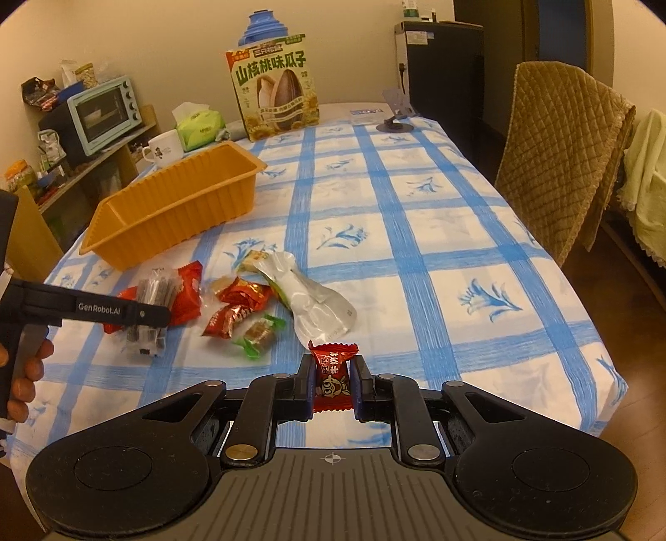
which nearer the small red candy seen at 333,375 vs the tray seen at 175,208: The small red candy.
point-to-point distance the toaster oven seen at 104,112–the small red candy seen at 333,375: 1585 mm.
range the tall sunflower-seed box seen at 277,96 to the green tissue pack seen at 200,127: 261 mm.
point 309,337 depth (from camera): 237 mm.
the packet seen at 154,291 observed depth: 267 mm.
